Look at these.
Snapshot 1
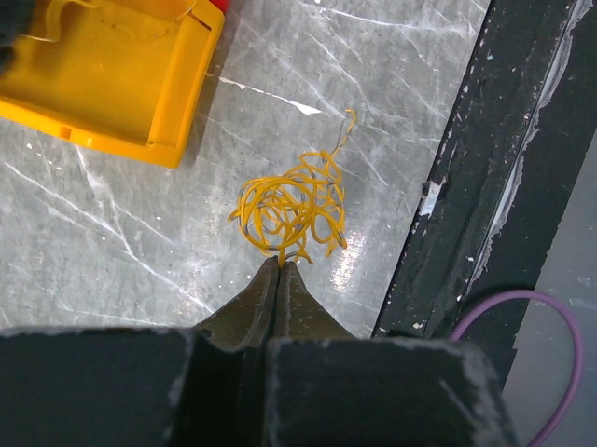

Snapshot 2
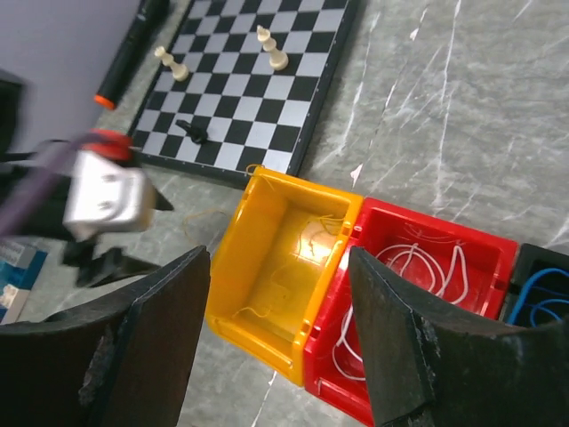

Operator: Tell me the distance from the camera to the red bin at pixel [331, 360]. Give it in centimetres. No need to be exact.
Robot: ~31 cm
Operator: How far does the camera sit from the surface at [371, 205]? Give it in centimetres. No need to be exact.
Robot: ~30 cm
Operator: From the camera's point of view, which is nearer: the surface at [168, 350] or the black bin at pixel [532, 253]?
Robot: the surface at [168, 350]
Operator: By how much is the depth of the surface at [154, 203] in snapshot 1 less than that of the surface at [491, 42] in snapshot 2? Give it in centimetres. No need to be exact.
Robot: 9 cm
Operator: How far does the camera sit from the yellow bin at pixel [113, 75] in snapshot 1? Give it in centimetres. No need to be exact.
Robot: ~29 cm
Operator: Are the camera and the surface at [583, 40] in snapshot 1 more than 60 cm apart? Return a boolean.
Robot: false
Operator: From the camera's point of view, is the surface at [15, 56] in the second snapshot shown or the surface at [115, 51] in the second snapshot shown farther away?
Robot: the surface at [115, 51] in the second snapshot shown
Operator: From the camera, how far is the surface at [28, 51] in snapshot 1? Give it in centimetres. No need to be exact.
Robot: ~29 cm
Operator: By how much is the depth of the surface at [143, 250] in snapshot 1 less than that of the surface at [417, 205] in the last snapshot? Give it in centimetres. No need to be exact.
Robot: 6 cm
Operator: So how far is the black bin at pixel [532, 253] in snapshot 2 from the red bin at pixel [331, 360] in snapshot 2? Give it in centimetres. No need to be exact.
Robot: ~18 cm
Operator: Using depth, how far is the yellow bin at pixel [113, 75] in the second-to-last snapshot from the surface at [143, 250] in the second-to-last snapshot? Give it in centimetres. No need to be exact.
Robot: ~14 cm
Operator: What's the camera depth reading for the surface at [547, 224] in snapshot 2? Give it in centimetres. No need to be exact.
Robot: ~31 cm
